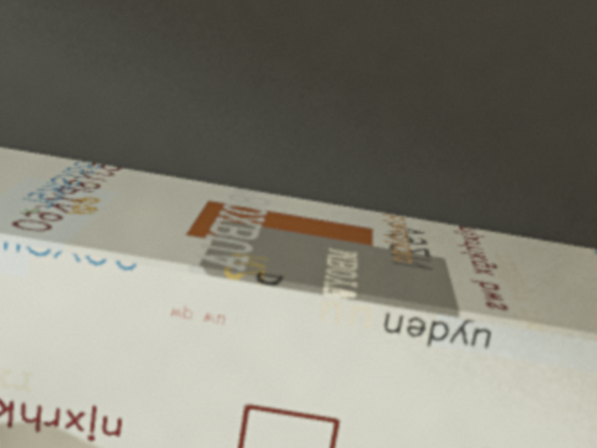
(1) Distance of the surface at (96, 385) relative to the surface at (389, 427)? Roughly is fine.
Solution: Roughly 4cm.
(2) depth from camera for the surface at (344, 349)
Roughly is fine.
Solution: Depth: 13cm.
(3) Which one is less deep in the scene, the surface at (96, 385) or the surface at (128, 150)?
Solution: I'd say the surface at (96, 385).
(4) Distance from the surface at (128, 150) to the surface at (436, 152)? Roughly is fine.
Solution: The distance is about 6cm.
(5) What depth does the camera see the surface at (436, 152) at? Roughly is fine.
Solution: Around 16cm.
